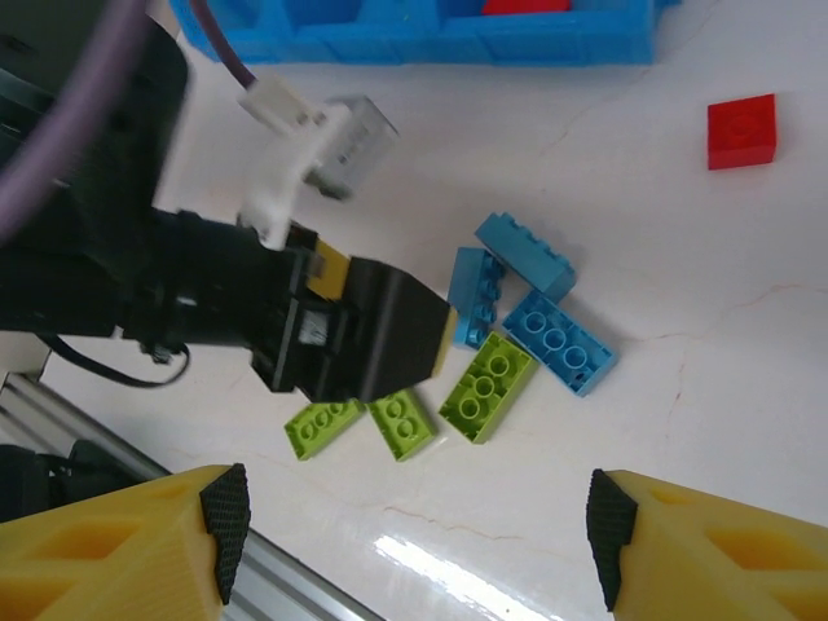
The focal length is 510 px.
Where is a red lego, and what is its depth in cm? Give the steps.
Location: (740, 126)
Opposite edges: (738, 102), (745, 166)
Apparent size = sqrt((745 - 738)^2 + (166 - 102)^2) = 64 px
Actual size: about 3.5 cm
Distance = focal length * actual size / apparent size = 510 * 3.5 / 64 = 27.9 cm
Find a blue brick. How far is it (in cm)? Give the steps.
Location: (564, 348)
Opposite edges: (519, 307), (601, 378)
Apparent size = sqrt((601 - 519)^2 + (378 - 307)^2) = 108 px
Actual size: about 6.6 cm
Distance = focal length * actual size / apparent size = 510 * 6.6 / 108 = 31.2 cm
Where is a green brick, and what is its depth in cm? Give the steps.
Location: (501, 368)
Opposite edges: (459, 431), (517, 345)
Apparent size = sqrt((517 - 459)^2 + (431 - 345)^2) = 104 px
Actual size: about 6.5 cm
Distance = focal length * actual size / apparent size = 510 * 6.5 / 104 = 31.9 cm
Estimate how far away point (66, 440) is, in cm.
55.4
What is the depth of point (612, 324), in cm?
30.5
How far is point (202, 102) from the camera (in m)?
0.589
